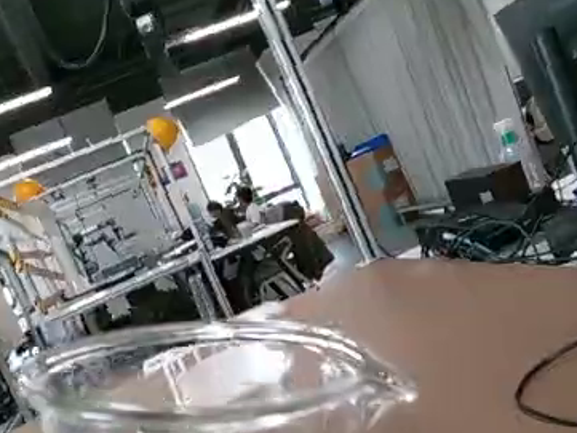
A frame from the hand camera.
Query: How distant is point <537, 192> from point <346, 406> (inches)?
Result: Looks like 46.7 inches.
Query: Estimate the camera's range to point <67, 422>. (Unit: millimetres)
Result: Depth: 94 millimetres.
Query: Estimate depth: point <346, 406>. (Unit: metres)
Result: It's 0.102 metres away.
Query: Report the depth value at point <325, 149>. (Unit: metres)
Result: It's 1.432 metres away.
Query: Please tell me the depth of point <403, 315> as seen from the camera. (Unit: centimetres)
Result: Roughly 91.8 centimetres from the viewpoint.
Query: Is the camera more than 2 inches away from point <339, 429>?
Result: yes
